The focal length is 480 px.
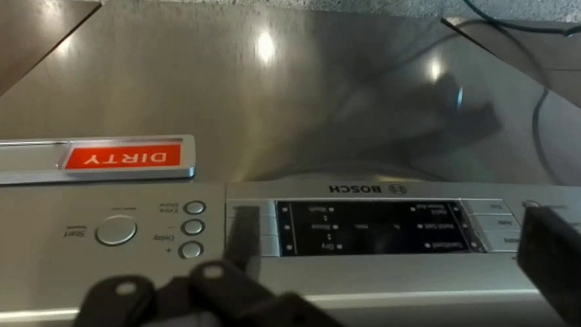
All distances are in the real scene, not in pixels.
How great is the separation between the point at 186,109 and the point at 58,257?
215 millimetres

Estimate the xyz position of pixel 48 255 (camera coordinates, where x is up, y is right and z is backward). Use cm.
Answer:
(-4.8, -12.6, -25.2)

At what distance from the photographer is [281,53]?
0.631 meters

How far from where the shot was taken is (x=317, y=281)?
0.816 feet

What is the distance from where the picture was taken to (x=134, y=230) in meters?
0.267

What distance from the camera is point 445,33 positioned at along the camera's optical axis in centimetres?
79.1

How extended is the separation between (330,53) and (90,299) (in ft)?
1.876

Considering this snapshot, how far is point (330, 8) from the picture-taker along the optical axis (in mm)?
947

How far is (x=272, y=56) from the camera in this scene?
0.614 metres

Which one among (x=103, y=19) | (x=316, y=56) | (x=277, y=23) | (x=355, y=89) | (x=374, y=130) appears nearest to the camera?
(x=374, y=130)

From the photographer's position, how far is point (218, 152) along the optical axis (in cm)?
36.8

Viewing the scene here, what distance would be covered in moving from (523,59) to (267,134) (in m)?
0.476

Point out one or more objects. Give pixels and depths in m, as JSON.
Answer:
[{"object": "large round Start button", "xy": [116, 230], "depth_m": 0.266}]

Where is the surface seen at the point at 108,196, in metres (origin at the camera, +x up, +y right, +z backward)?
(-0.020, -0.109, -0.291)

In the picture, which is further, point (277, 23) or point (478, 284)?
point (277, 23)

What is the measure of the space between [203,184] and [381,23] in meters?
0.625

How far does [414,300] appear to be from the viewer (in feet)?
0.815

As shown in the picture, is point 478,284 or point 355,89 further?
point 355,89
